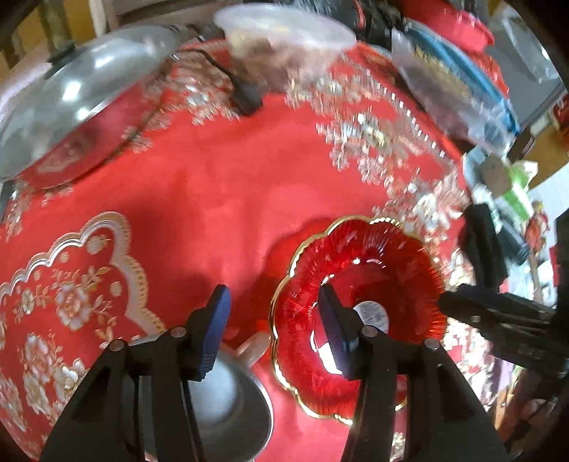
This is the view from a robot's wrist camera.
Estimate the real-world distance between the point at x=229, y=87 and the point at x=358, y=98. Answer: Just about 181 millimeters.
Next, the distance between the point at x=249, y=123 and the point at x=181, y=252. Answer: About 144 millimeters, straight-line.
Does the point at x=285, y=383 sit beyond the 210 millimeters mark from the camera? Answer: no
What distance separates the point at x=249, y=123 from the camera? Answer: Depth: 206 millimeters.
Figure out the depth difference between the point at x=358, y=98 and the closer point at x=181, y=252 Answer: 100 millimeters behind.
How far is the point at x=285, y=383 located from the point at x=376, y=273? Answer: Looks like 118 millimeters.
how far away is the point at x=376, y=273 from the camera in this shot Answer: Close to 174 millimeters.
For this image, determine the depth of the point at x=229, y=87. Answer: The depth is 223 millimeters.
